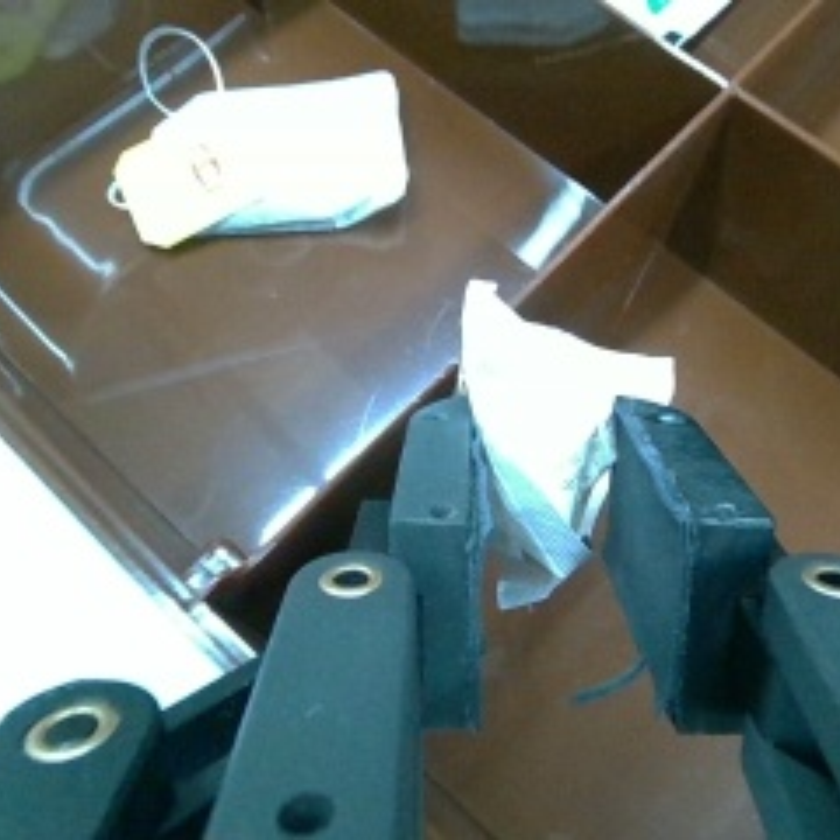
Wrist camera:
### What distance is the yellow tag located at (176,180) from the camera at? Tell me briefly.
Measured from the camera, the yellow tag located at (176,180) is 6.7 in away.

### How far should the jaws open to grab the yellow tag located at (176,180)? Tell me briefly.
The estimated width of the yellow tag located at (176,180) is 1.0 in.

